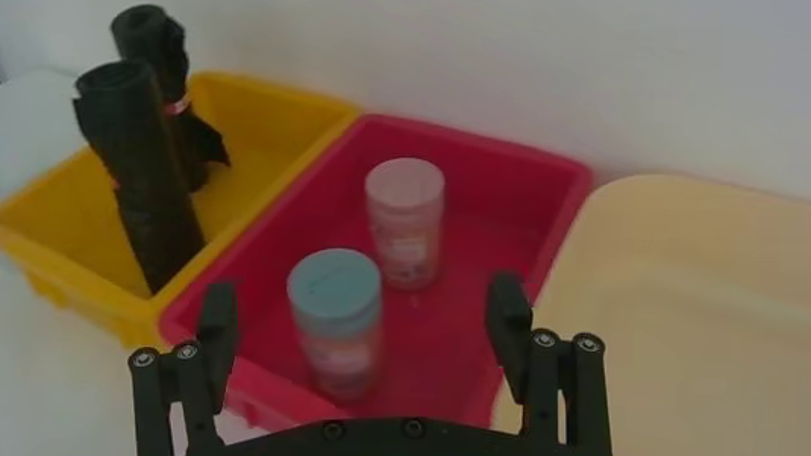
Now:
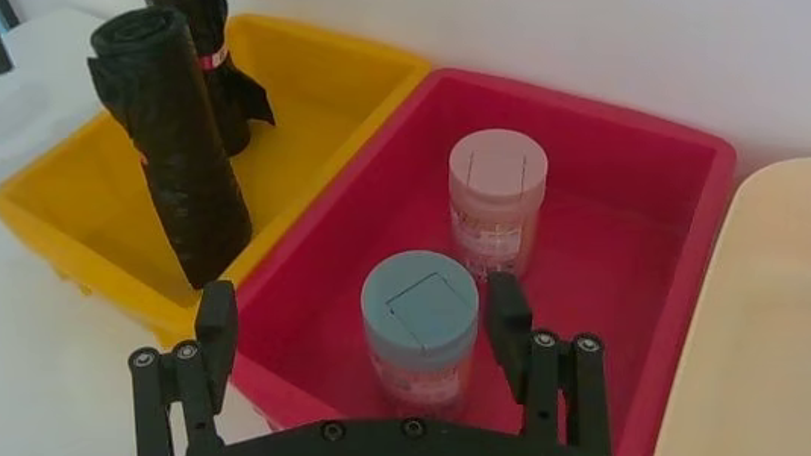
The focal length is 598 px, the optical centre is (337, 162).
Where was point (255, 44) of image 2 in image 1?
[213, 97]
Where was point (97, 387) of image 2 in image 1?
[69, 381]
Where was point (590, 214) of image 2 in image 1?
[489, 231]
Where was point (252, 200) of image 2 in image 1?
[207, 227]
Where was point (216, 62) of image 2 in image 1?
[178, 109]
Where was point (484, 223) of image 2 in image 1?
[395, 232]
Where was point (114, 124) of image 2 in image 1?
[90, 157]
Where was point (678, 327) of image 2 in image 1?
[530, 298]
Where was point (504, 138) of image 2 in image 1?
[410, 164]
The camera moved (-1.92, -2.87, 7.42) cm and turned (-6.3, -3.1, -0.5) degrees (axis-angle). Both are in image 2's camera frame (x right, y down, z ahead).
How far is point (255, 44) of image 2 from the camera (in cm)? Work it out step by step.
Match in image 1: (213, 97)
Lens distortion: small
Without the rotation = (213, 97) rotated by (6.3, 3.1, 0.5) degrees = (245, 29)
Parallax in y = 29 - 44 = -15 px
Pixels from centre = 29 - 162 = -133 px
Depth = (focal length * move down - pixels from centre * move ahead) / parallax = (598 * (-2.87) - (-133) * 7.42) / (-15) = (-1716.26 - (-986.86)) / (-15) = -729.4 / (-15) = 48.6 cm
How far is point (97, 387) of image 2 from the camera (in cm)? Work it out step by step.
Match in image 1: (69, 381)
Lens distortion: small
Without the rotation = (69, 381) rotated by (6.3, 3.1, 0.5) degrees = (113, 303)
Parallax in y = 303 - 387 = -84 px
Pixels from centre = 303 - 162 = 141 px
Depth = (focal length * move down - pixels from centre * move ahead) / parallax = (598 * (-2.87) - 141 * 7.42) / (-84) = (-1716.26 - 1046.22) / (-84) = -2762.48 / (-84) = 32.9 cm
